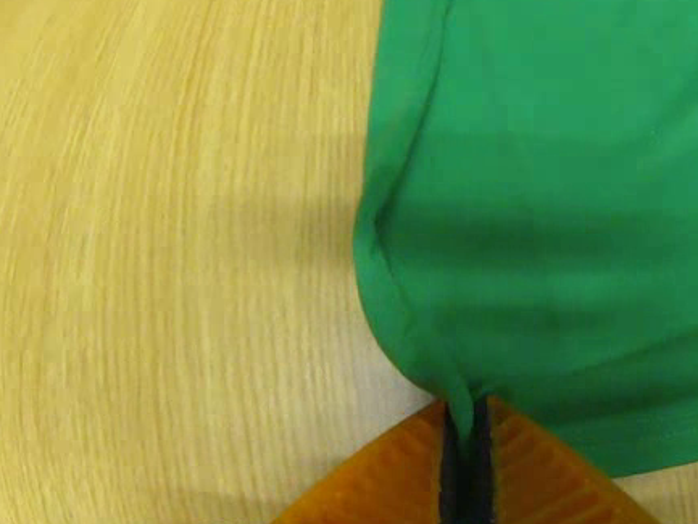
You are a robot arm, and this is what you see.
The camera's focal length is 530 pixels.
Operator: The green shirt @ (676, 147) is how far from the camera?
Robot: Roughly 14.8 centimeters
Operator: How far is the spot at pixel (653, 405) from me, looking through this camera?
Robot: Roughly 12.6 centimeters
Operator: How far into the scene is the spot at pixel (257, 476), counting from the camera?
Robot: Roughly 14.3 centimeters
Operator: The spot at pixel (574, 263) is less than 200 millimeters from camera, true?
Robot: Yes
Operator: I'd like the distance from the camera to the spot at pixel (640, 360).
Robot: Roughly 12.9 centimeters
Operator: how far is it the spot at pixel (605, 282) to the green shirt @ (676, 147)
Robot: Roughly 6.5 centimeters
